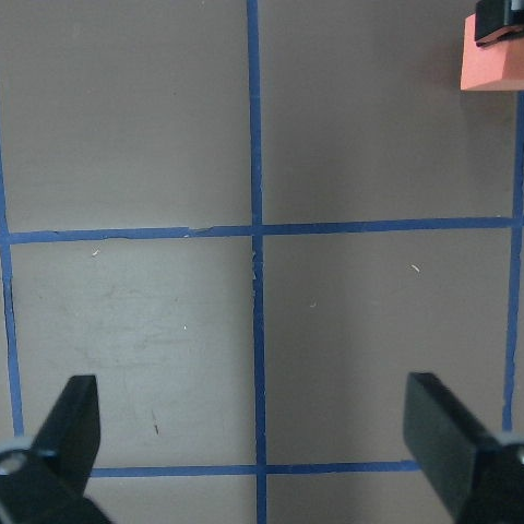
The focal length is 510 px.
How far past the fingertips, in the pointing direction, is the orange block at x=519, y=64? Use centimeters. Close to 27.4 centimeters.
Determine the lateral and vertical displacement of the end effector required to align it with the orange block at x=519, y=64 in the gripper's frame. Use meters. You'd move 0.219 meters right and 0.138 meters up.
